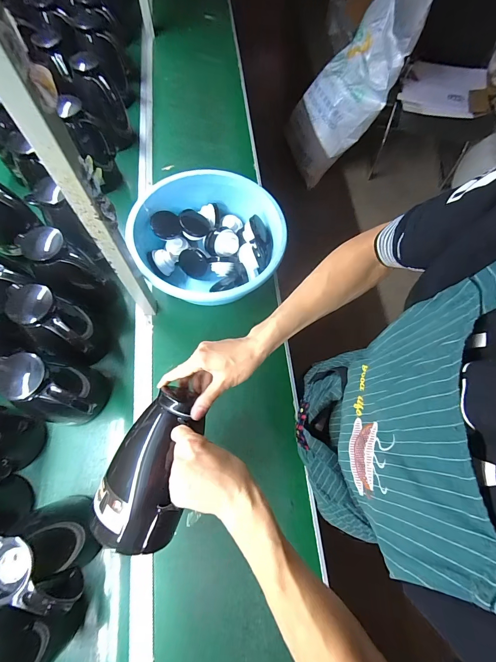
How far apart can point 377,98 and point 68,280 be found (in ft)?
6.15

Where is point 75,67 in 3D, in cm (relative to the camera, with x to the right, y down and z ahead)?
(-46.7, -71.4, 81.1)

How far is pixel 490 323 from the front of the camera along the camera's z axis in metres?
0.22

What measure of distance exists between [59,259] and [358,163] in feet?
6.43

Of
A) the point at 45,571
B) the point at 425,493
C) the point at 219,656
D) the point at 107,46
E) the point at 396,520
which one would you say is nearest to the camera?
the point at 425,493

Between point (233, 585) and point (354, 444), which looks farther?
point (233, 585)

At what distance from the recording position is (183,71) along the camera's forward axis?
1138 millimetres

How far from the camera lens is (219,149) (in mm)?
1099

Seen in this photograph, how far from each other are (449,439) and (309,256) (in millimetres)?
2283

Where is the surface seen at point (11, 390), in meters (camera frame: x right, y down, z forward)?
(-0.379, 0.096, 0.479)

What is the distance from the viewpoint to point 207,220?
2.643ft

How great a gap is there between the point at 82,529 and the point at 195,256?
62.3 centimetres

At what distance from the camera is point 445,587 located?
0.648ft

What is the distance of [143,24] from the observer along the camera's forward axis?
1134 millimetres

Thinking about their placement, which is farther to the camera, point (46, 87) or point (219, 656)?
point (219, 656)

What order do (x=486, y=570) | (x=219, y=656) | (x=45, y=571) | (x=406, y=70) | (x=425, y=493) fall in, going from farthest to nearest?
(x=406, y=70)
(x=219, y=656)
(x=45, y=571)
(x=425, y=493)
(x=486, y=570)

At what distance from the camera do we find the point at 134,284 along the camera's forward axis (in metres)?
0.62

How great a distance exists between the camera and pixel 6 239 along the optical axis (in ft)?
2.42

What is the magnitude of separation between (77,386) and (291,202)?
6.239 ft

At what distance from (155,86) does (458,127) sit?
5.494 ft

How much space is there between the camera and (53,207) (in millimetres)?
635

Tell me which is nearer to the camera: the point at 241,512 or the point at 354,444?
the point at 241,512

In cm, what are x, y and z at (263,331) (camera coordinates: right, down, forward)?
(2.1, 0.0, 42.0)
